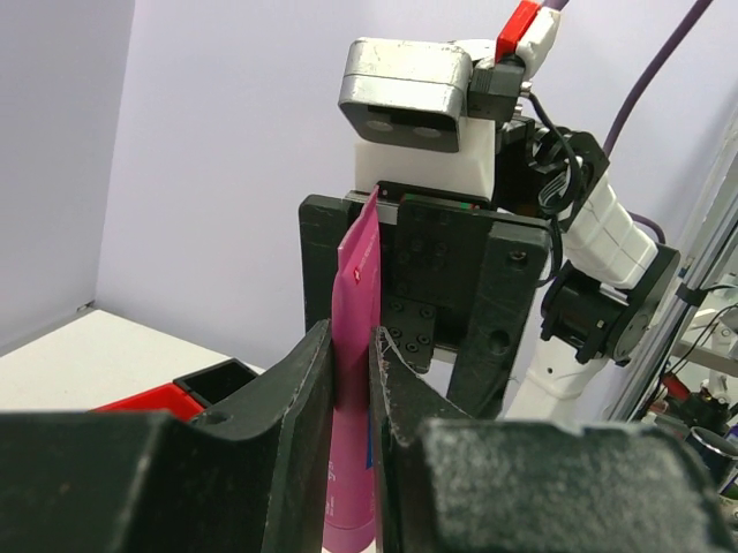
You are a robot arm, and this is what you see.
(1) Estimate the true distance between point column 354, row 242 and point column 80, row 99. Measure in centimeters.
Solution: 79.2
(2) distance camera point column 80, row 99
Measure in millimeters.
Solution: 715
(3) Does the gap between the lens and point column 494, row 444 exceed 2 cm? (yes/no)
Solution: Yes
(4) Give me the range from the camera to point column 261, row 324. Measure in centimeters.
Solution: 89.1
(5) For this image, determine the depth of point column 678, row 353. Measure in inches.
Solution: 30.6
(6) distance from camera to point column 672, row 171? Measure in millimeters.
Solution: 713
